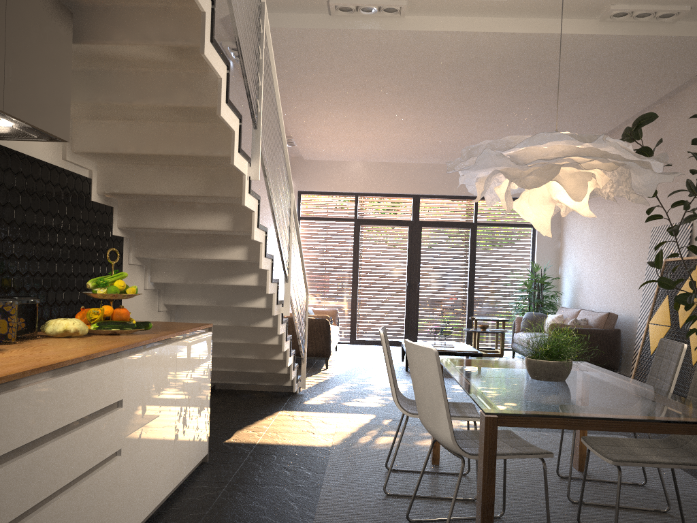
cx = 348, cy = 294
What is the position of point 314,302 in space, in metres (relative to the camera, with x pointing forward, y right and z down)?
(11.69, -0.67, 0.16)

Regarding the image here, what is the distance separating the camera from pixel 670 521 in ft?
10.2

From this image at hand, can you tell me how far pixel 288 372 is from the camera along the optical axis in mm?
5798

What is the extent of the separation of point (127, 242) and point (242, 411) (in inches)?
79.7

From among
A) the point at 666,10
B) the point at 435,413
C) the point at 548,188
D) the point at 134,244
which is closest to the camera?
the point at 435,413

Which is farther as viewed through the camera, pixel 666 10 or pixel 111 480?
pixel 666 10

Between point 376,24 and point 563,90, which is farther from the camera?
point 563,90

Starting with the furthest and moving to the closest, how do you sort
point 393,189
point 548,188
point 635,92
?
point 393,189 → point 635,92 → point 548,188

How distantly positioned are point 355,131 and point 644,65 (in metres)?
4.11

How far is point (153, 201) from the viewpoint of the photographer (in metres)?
3.74

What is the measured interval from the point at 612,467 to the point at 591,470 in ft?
0.63

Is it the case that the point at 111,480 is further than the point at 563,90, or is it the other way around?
the point at 563,90

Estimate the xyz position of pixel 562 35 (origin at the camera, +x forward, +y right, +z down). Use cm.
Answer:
(530, 188, -228)

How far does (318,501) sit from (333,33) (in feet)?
13.5

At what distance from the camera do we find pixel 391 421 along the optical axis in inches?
205

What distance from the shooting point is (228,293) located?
15.2 feet

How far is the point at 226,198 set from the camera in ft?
11.4

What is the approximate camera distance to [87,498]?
7.21ft

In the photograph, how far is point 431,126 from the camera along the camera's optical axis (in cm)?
847

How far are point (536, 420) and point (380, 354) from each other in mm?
7833

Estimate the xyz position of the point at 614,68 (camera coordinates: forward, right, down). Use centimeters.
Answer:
(603, 266, -226)

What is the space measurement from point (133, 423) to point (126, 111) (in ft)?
4.95

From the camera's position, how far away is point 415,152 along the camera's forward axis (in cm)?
1021
